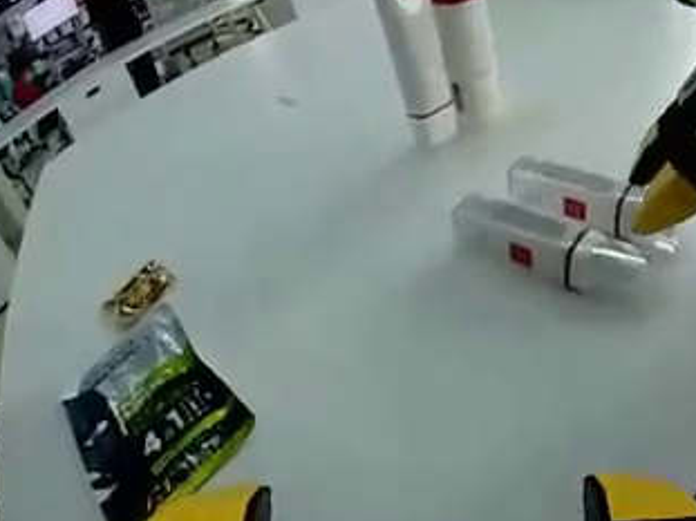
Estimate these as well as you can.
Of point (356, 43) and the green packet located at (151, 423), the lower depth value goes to the green packet located at (151, 423).
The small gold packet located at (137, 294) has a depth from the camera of 0.375 meters.
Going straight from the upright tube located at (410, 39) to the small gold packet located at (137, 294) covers 0.303 meters.
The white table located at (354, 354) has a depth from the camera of 0.258 meters.
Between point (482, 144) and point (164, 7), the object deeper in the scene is point (164, 7).
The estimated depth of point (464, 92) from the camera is 0.389 meters.
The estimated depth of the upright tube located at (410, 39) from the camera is 0.339 meters.
